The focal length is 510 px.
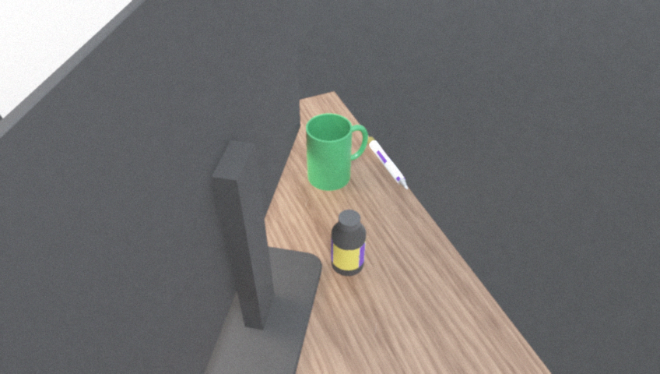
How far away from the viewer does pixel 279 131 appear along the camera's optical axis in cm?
70.5

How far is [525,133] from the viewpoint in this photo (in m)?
2.152

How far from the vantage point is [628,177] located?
196.0 cm

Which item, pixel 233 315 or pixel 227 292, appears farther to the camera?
pixel 233 315

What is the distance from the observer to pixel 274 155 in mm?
698

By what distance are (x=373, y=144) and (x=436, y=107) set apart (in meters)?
1.445

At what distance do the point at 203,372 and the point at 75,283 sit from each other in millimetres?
278

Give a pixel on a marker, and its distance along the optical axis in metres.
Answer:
(387, 162), 0.893 metres

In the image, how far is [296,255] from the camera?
2.456 ft

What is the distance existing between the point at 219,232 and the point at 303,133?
1.573ft

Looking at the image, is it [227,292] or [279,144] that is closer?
[227,292]

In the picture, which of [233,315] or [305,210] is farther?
[305,210]

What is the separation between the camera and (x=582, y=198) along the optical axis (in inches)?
73.94

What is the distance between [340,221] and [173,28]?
373mm

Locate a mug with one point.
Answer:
(331, 154)

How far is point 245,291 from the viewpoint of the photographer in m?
0.604

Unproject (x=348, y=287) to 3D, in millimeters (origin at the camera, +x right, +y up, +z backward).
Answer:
(26, -143, -723)

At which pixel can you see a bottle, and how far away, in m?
(348, 244), 0.687 m

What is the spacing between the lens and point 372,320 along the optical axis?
0.684 metres

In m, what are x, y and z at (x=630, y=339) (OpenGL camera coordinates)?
(0.873, -0.442, -1.470)
